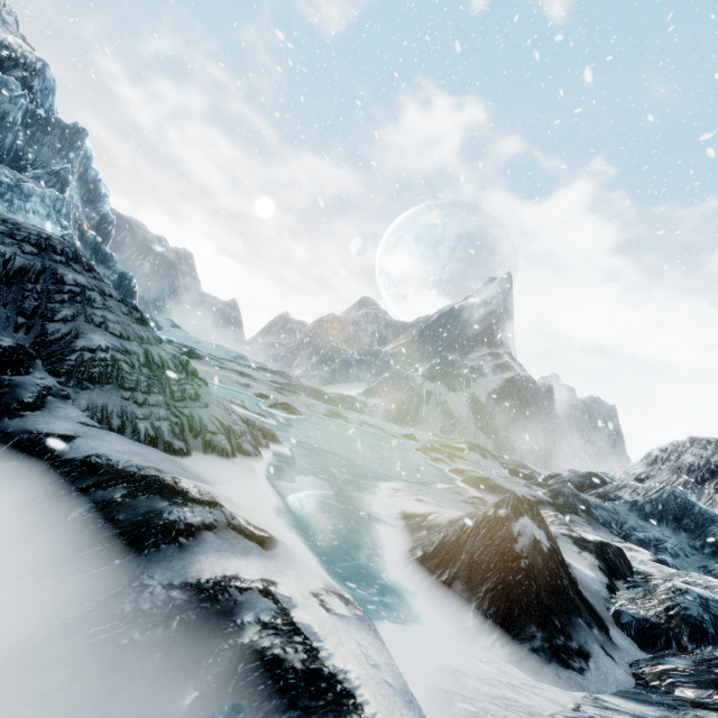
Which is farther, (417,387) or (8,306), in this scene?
(417,387)

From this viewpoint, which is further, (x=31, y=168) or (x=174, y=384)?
(x=31, y=168)

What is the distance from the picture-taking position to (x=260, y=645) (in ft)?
3.48

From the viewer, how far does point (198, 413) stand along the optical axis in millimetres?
3211

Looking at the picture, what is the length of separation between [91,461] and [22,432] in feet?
1.61

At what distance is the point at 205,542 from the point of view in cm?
145

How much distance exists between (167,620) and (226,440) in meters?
2.10

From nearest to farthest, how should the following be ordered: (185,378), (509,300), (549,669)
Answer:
(549,669) → (185,378) → (509,300)

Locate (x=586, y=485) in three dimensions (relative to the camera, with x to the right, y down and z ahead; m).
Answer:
(4.69, 2.60, 7.41)

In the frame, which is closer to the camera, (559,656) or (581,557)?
(559,656)

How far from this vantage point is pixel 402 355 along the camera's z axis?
194 feet

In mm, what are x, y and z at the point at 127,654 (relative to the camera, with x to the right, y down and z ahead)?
(-626, 799, 970)

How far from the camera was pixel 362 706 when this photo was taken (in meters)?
0.91

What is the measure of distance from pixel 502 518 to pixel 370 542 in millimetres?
1038

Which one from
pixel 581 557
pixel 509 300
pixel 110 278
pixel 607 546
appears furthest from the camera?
pixel 509 300

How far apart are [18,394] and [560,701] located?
3.05 metres

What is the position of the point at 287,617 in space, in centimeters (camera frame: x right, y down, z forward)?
(-24, 86, 119)

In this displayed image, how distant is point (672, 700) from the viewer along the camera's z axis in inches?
52.7

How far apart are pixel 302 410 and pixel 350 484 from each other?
7.47m

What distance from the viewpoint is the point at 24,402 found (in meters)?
2.11

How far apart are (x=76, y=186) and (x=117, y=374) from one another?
37208mm

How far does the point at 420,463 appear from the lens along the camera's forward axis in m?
8.96

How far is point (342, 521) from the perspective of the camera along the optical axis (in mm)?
3080
